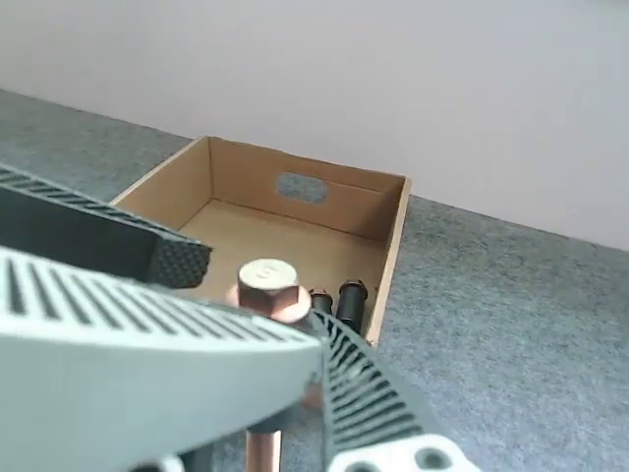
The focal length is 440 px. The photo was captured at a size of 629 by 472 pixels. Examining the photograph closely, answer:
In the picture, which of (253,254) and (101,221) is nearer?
(101,221)

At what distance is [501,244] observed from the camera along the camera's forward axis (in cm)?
39.4

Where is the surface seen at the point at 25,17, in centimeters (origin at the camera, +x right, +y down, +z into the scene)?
(-34.2, -25.2, 50.6)

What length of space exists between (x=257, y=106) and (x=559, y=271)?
1.068ft

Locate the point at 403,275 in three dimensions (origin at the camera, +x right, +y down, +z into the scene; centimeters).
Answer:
(6.4, 3.2, 34.9)

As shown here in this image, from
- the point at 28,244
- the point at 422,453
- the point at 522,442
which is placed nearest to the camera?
the point at 422,453

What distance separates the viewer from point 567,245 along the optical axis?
0.404 m

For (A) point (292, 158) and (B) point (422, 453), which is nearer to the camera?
(B) point (422, 453)

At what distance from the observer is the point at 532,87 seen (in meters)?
0.364

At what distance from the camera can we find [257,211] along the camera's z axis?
1.325 ft

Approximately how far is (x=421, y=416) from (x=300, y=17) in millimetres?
392

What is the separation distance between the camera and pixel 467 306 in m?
0.327

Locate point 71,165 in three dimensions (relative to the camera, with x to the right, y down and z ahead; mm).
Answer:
(-265, -74, 471)

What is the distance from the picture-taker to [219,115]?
19.07 inches

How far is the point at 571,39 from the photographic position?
33.8 cm

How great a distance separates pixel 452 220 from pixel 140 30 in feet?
1.226

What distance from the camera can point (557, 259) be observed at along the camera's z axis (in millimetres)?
384

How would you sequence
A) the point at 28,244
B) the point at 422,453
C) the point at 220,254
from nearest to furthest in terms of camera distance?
1. the point at 422,453
2. the point at 28,244
3. the point at 220,254

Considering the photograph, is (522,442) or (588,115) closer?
(522,442)

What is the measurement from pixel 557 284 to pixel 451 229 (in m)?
0.097

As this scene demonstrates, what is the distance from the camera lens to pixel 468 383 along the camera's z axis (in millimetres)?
274

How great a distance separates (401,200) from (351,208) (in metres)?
0.060

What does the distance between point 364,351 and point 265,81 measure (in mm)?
391
